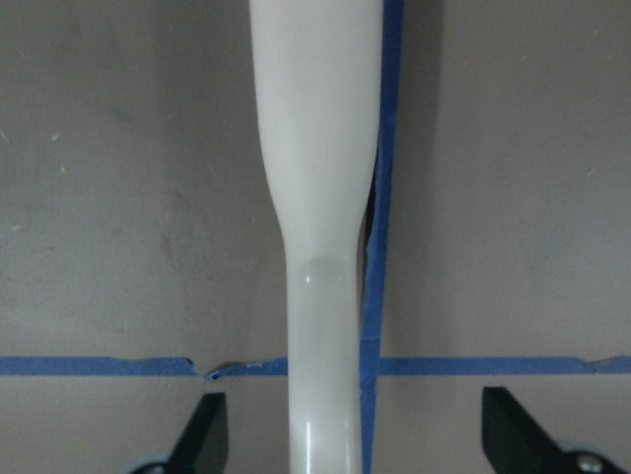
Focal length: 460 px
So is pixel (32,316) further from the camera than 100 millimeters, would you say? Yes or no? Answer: yes
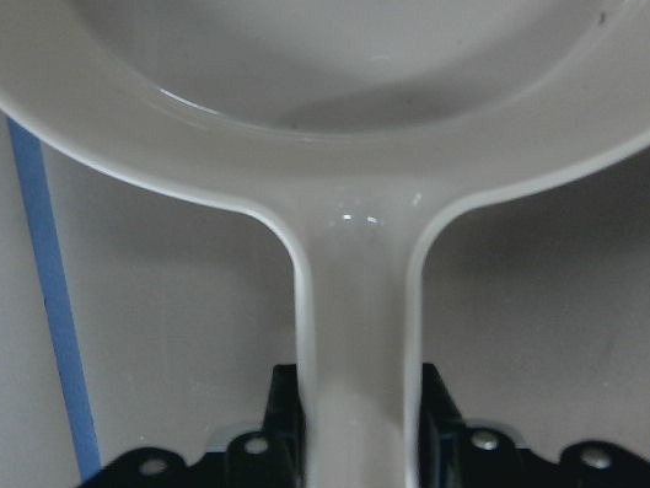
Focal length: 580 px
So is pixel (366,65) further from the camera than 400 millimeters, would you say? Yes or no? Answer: no
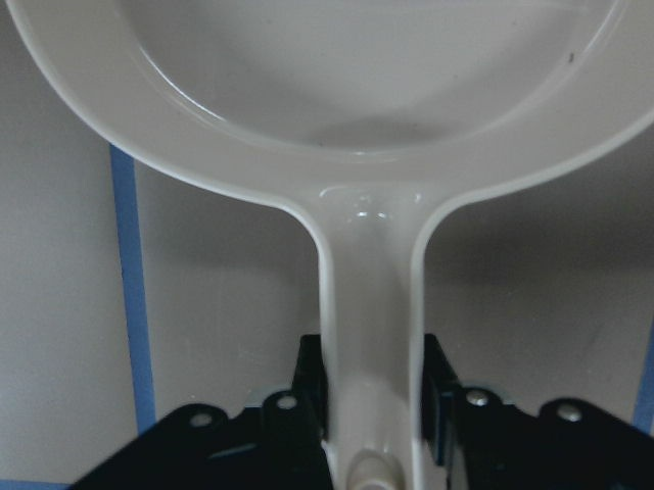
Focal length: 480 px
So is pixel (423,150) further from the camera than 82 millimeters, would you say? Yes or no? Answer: yes
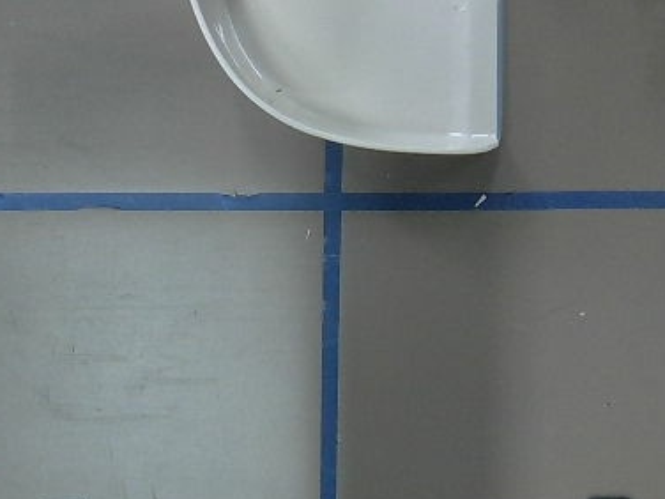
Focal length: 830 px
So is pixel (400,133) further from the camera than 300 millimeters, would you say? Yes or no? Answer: yes
